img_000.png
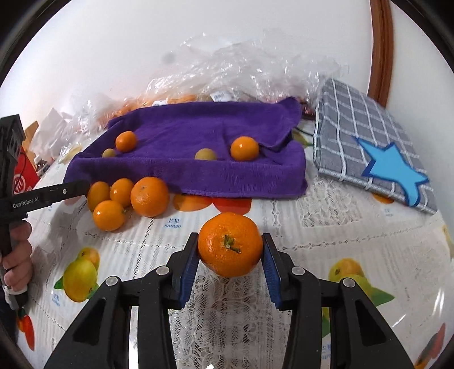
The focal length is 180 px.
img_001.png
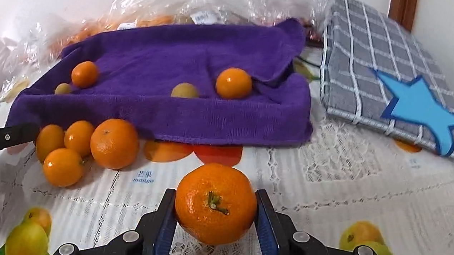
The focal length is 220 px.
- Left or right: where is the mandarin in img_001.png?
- Left
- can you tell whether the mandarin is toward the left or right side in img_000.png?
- Left
